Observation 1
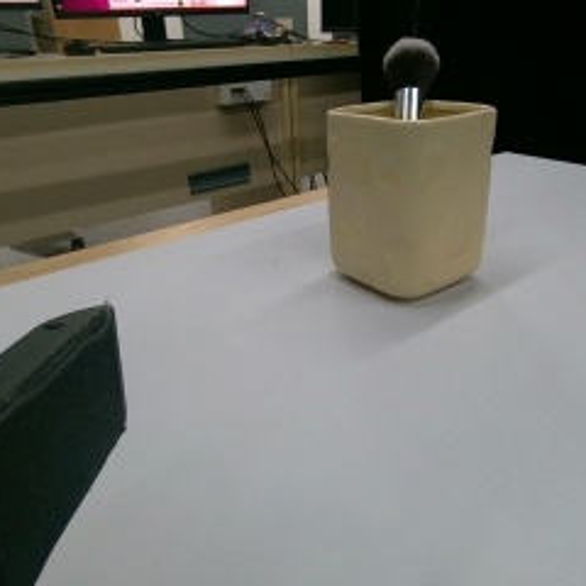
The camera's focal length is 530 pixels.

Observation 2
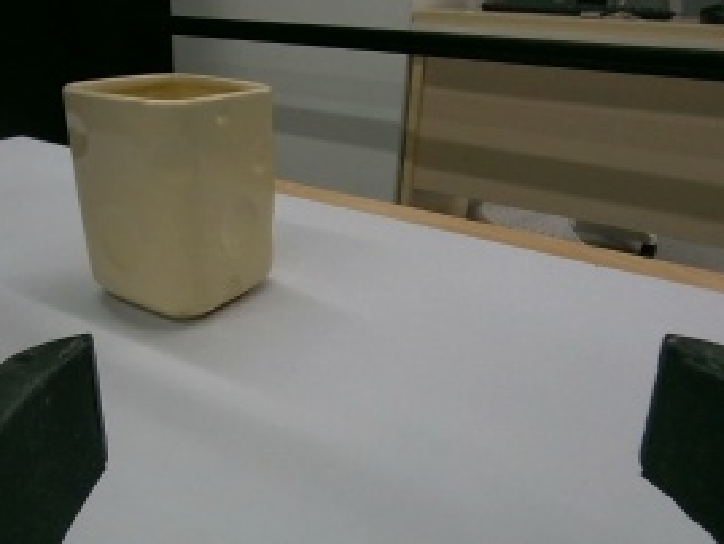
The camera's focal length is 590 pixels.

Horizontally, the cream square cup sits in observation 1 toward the right.
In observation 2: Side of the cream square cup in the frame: left.
